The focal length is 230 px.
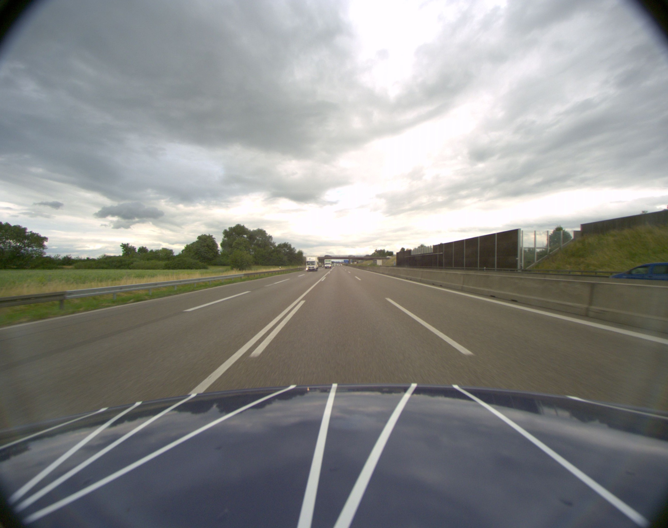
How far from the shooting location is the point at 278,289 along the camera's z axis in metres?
16.0

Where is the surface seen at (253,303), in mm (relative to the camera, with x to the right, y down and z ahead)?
(-3576, 1626, 10271)

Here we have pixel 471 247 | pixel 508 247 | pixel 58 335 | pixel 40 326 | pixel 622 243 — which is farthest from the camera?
pixel 471 247

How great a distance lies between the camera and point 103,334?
5989 mm

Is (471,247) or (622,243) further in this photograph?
(471,247)

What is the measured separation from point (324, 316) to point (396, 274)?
771 inches

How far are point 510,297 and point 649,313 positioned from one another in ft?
12.4

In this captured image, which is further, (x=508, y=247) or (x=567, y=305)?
(x=508, y=247)

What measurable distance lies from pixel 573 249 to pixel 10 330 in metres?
52.8

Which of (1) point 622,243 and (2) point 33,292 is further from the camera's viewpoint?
(1) point 622,243

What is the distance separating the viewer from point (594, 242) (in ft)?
108

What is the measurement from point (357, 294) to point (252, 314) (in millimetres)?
6121

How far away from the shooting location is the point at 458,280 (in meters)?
12.6

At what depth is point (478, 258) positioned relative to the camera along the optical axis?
45.7m

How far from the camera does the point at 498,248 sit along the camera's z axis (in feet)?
131

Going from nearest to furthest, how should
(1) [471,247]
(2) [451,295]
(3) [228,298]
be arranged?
(2) [451,295], (3) [228,298], (1) [471,247]

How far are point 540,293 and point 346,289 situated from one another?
31.2 ft

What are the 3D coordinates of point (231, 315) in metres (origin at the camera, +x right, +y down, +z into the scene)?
(-3.52, 1.66, 7.94)

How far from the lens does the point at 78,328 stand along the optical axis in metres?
6.62

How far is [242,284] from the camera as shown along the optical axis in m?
20.3

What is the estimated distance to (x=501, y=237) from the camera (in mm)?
39141

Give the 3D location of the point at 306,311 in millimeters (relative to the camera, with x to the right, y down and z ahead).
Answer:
(-1031, 1589, 8324)

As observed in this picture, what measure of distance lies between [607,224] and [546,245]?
705 cm
